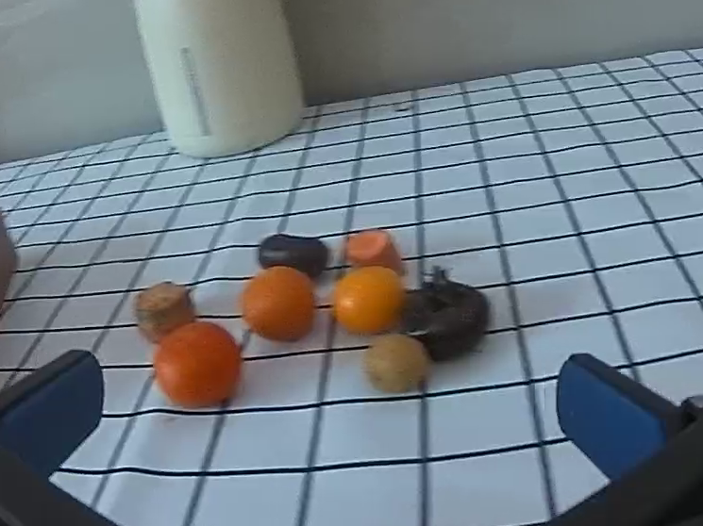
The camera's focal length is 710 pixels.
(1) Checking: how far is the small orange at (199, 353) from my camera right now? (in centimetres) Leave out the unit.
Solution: 30.6
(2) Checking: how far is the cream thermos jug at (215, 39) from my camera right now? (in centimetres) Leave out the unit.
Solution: 57.1
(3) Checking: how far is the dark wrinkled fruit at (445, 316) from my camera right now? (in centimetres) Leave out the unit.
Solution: 31.2
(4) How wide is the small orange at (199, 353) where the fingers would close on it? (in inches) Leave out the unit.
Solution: 1.6
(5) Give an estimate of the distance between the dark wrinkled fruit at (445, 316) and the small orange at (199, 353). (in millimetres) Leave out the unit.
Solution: 112
